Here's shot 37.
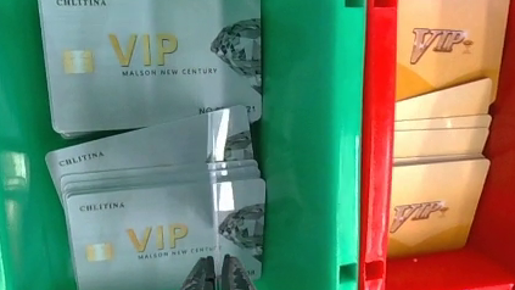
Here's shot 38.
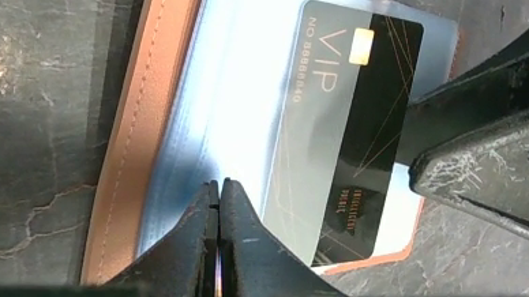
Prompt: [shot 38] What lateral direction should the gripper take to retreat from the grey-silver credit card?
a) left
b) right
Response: a

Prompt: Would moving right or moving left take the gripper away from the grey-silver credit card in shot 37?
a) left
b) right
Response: b

